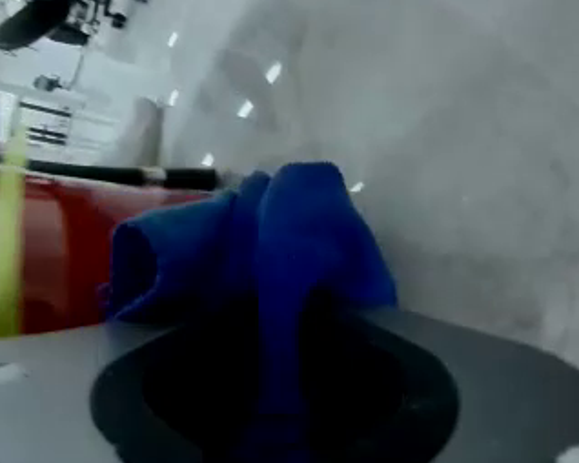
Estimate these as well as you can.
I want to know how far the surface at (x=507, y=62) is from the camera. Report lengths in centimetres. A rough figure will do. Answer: 9 centimetres
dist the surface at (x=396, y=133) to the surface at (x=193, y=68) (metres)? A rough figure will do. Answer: 0.27 metres
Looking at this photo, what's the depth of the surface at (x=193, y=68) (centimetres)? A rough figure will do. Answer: 28 centimetres
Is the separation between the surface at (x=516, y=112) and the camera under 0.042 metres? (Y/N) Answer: N
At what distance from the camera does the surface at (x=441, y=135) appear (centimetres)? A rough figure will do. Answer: 11 centimetres
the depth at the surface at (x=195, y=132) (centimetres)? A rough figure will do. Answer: 26 centimetres
